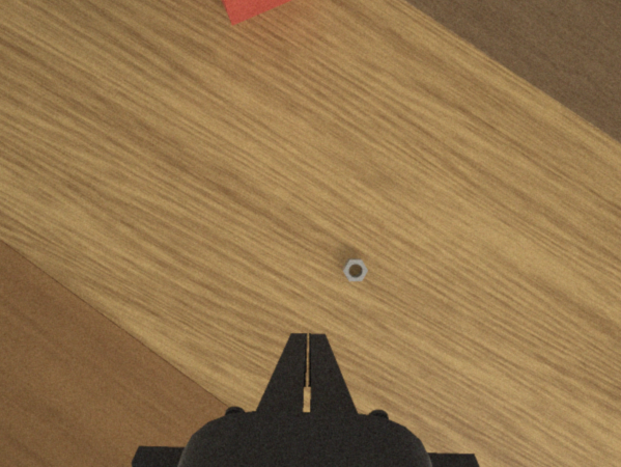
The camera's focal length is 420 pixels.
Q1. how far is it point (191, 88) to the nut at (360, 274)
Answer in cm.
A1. 14.6 centimeters

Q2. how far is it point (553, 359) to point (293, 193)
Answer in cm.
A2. 19.6 centimeters

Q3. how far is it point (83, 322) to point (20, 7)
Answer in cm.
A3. 18.0 centimeters

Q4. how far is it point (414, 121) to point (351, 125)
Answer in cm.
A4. 3.7 centimeters

